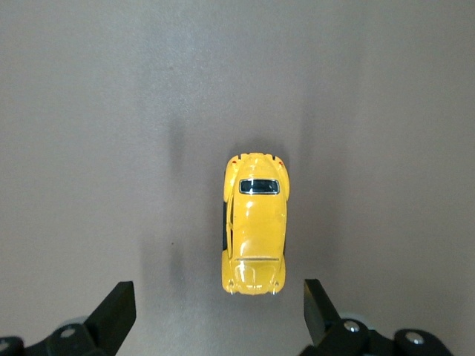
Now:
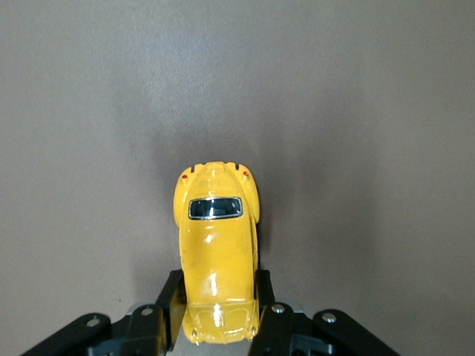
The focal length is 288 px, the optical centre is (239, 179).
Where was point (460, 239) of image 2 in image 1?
[441, 219]
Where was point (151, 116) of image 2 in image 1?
[215, 98]
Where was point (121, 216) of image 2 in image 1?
[182, 175]
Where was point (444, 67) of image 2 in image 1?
[442, 84]
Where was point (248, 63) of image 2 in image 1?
[295, 65]
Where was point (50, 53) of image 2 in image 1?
[143, 41]
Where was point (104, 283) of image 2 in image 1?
[161, 228]
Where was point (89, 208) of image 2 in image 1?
[158, 166]
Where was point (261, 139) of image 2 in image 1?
[298, 125]
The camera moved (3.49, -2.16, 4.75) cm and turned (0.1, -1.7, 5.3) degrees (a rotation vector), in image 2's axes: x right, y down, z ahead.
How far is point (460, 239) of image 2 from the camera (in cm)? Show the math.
In image 1: (441, 219)
Lens distortion: small
With the camera's turn undone = (441, 219) rotated by (-0.1, 1.7, -5.3) degrees = (457, 201)
Disparity in y = 201 - 239 = -38 px
Pixels from centre = 201 - 179 = 22 px
Depth = (focal length · move down - pixels from centre · move ahead) / disparity = (288 · (-2.16) - 22 · 4.75) / (-38) = (-622.08 - 104.5) / (-38) = -726.58 / (-38) = 19.1 cm
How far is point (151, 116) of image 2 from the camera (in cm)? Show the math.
In image 1: (215, 98)
Lens distortion: small
With the camera's turn undone = (215, 98) rotated by (-0.1, 1.7, -5.3) degrees = (216, 101)
Disparity in x = 216 - 151 = 65 px
Pixels from centre = 216 - 239 = -23 px
Depth = (focal length · move right - pixels from centre · move ahead) / disparity = (288 · 3.49 - (-23) · 4.75) / 65 = (1005.12 - (-109.25)) / 65 = 1114.37 / 65 = 17.1 cm
